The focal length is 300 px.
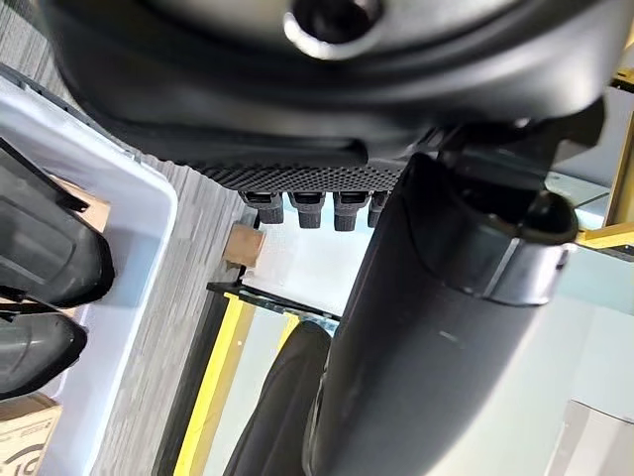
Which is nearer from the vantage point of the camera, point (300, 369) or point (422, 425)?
point (422, 425)

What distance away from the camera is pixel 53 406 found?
0.420 metres

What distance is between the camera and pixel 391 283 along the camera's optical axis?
6.3cm

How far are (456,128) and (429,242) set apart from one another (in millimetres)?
21

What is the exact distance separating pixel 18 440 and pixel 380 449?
52.3 centimetres

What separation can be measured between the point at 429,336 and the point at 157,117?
2.62 inches

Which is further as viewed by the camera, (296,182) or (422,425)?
(296,182)

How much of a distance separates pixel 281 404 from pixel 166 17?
0.133 m

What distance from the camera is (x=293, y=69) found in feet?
0.144

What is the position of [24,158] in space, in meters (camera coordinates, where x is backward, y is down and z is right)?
(-0.293, -0.094, -0.306)

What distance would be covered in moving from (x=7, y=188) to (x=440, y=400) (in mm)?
422

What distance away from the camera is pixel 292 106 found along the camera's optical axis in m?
0.049

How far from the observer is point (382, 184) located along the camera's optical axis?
0.101 m

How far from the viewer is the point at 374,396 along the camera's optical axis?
7.0 cm

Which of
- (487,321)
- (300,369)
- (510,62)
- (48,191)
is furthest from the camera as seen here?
(48,191)

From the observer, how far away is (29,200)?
31.7 centimetres

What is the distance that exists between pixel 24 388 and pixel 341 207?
0.507m

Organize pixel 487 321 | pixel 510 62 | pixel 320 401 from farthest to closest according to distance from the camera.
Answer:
pixel 320 401
pixel 487 321
pixel 510 62

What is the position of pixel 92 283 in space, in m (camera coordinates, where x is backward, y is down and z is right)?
(-0.440, 0.045, -0.350)

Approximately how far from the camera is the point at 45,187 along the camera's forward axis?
330mm

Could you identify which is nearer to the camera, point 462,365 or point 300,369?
point 462,365

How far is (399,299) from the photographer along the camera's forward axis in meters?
0.063

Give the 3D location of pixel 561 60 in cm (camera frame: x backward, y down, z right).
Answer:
(-4.0, -2.6, 3.1)
